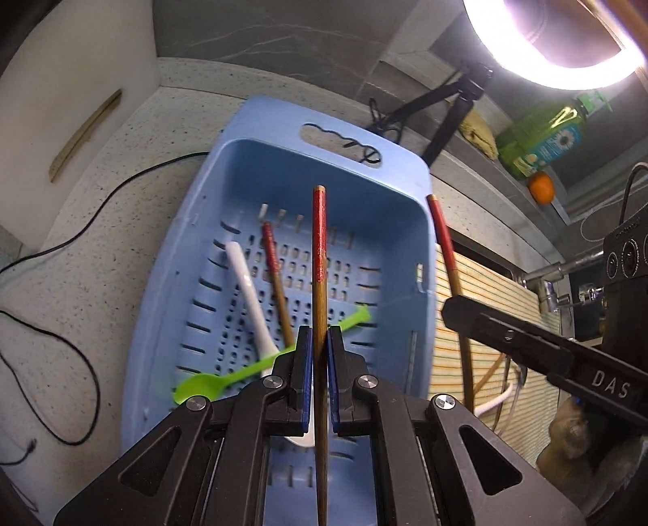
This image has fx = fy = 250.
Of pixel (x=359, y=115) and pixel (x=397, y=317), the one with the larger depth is pixel (x=359, y=115).
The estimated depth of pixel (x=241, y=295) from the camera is 20 centimetres.
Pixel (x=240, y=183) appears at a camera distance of 19 centimetres.
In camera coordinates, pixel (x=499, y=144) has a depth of 32 centimetres.
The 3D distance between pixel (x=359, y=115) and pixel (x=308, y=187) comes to 18 centimetres.
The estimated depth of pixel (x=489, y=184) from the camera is 35 centimetres.
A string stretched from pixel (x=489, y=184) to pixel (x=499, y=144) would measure 9 centimetres.
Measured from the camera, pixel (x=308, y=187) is 20 centimetres away.
